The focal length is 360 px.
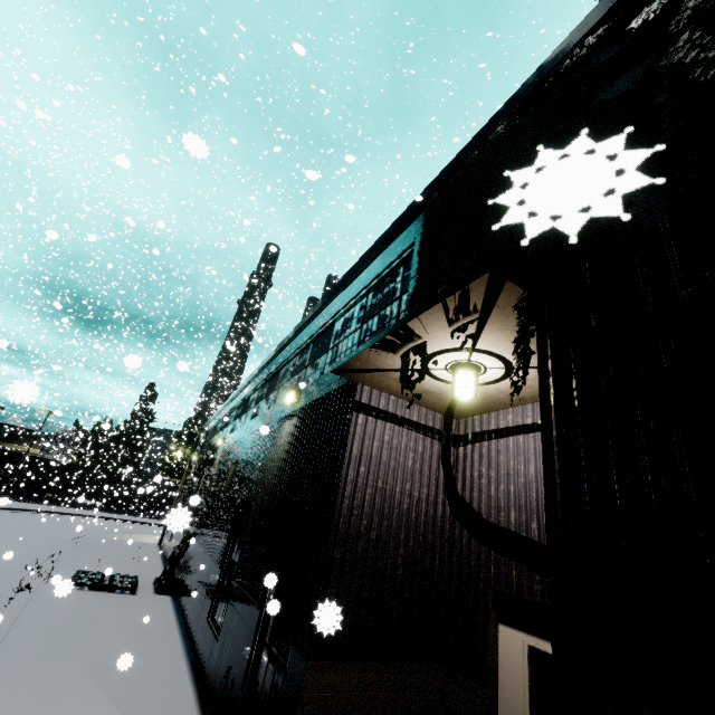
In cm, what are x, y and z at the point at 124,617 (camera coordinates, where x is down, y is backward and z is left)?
(690, -949, 618)

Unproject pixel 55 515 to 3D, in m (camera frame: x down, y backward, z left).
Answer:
(13.76, -31.11, 26.30)

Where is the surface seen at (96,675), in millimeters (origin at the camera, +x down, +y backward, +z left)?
(5685, -6395, 4666)

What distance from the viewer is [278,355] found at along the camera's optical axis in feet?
38.1

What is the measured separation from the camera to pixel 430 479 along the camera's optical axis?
18.3ft

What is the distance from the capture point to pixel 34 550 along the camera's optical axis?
16.5m

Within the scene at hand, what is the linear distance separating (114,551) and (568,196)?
24276 mm

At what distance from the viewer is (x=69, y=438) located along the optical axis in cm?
6025

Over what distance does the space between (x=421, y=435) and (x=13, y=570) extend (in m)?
16.4

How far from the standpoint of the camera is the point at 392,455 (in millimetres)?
5375

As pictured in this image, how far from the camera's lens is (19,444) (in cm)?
4697

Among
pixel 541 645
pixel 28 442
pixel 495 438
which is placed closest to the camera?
pixel 541 645

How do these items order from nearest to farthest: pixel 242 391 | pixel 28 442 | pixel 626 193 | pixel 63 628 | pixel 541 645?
pixel 626 193 → pixel 541 645 → pixel 63 628 → pixel 242 391 → pixel 28 442

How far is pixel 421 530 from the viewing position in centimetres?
523

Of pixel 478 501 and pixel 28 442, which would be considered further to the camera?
pixel 28 442

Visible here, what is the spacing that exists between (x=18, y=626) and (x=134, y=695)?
4.02 meters

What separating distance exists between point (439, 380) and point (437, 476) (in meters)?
1.77

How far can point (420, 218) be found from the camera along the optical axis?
18.5 feet

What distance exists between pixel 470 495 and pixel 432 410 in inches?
55.5

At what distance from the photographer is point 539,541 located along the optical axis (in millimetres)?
4258

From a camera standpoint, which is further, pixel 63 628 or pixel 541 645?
pixel 63 628

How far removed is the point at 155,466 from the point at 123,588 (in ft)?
188

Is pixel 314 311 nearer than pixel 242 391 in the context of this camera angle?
Yes
